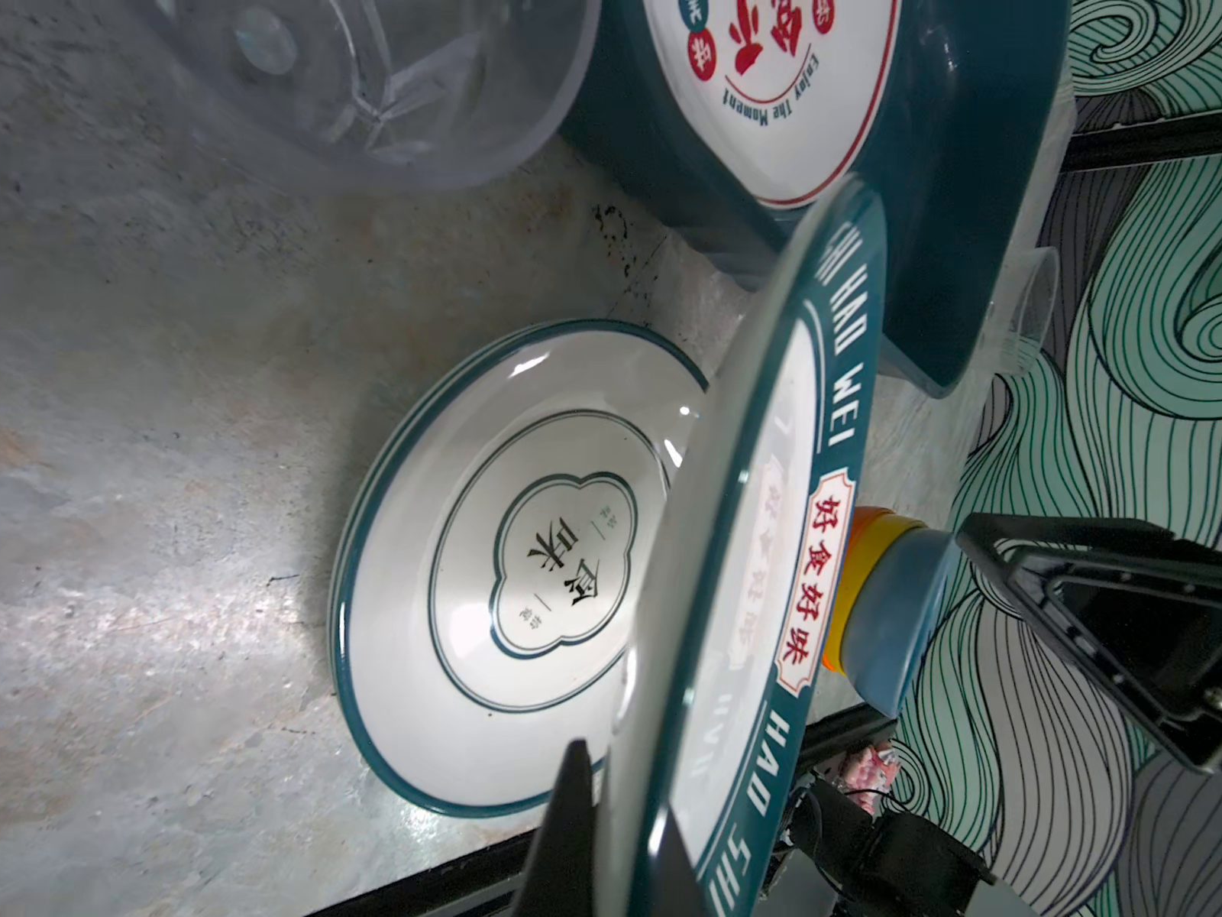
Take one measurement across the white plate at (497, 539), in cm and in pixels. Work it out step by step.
Actual size ~ 17.3 cm
Opposite edges: (428, 807), (563, 322)
Apparent size = sqrt((563 - 428)**2 + (807 - 322)**2) = 503 px
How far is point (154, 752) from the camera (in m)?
0.157
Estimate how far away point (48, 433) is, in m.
0.127
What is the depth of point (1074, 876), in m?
0.587
